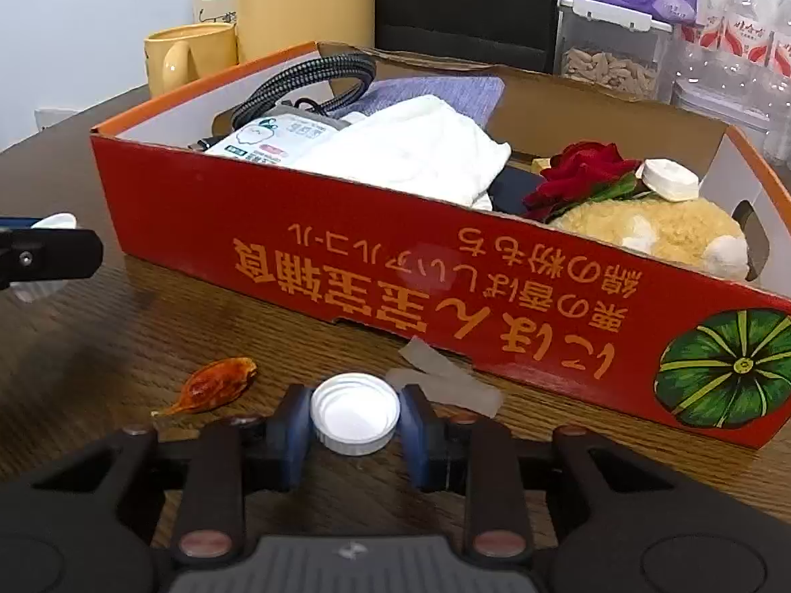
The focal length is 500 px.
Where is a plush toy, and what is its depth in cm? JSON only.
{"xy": [656, 224], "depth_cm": 17.9}
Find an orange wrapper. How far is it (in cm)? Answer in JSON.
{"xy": [216, 386], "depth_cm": 17.1}
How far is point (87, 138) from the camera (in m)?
0.417
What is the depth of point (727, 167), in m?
0.255
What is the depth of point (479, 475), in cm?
7.4
